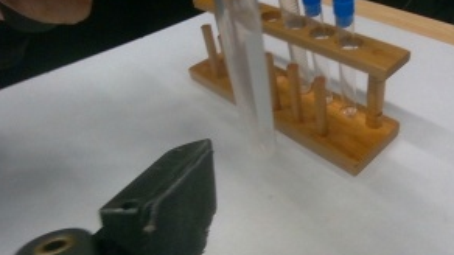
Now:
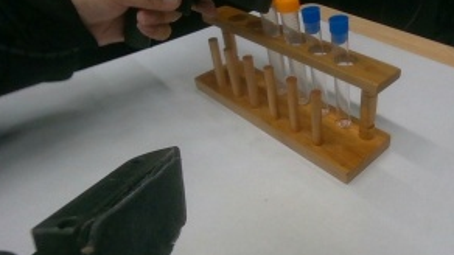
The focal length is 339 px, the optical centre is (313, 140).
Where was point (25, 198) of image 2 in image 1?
[14, 204]
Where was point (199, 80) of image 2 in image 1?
[194, 70]
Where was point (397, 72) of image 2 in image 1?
[406, 55]
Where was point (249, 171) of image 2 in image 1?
[251, 167]
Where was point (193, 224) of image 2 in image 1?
hidden
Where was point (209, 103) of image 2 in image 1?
[205, 95]
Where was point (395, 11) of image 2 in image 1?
out of view
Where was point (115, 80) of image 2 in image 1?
[105, 73]
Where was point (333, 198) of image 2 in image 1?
[342, 192]
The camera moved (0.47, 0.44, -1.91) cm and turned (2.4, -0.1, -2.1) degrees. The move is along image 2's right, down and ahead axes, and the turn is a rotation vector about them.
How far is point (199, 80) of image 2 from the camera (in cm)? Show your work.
Match in image 1: (194, 70)
Lens distortion: small
Corrected for the turn = (194, 70) rotated by (-2.4, 0.1, 2.1) degrees = (198, 80)
Shift in x = 198 - 199 = -1 px, too small to triangulate
Estimated depth: about 41.0 cm
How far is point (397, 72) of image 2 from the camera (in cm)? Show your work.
Match in image 1: (406, 55)
Lens distortion: small
Corrected for the turn = (406, 55) rotated by (-2.4, 0.1, 2.1) degrees = (409, 73)
Shift in x = 409 - 397 = 12 px
Pixels from centre = 409 - 313 = 96 px
Depth = (focal length * move right - pixels from centre * move ahead) / shift = (339 * 0.47 - 96 * (-1.91)) / 12 = (159.33 - (-183.36)) / 12 = 342.69 / 12 = 28.6 cm
